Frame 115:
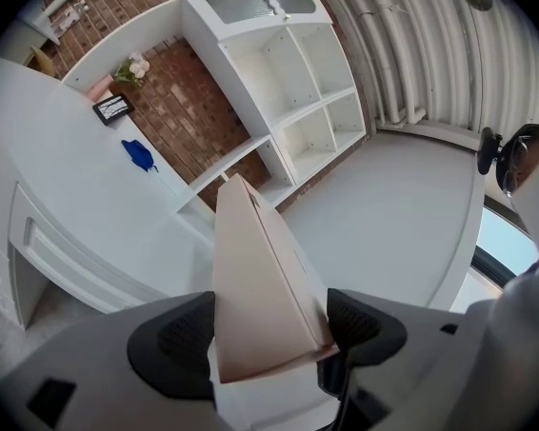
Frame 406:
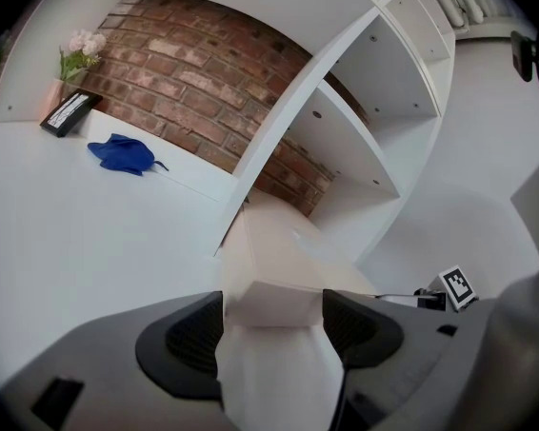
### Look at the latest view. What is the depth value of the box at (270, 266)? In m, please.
0.092 meters

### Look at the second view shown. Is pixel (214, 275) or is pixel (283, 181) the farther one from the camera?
Pixel (283, 181)

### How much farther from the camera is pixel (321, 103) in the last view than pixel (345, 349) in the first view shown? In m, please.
0.094 meters

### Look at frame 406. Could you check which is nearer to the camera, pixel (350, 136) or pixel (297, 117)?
Pixel (350, 136)

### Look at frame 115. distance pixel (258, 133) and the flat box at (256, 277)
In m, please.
0.700 meters

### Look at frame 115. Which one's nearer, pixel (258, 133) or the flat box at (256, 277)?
The flat box at (256, 277)

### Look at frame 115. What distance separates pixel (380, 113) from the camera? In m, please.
1.051 meters

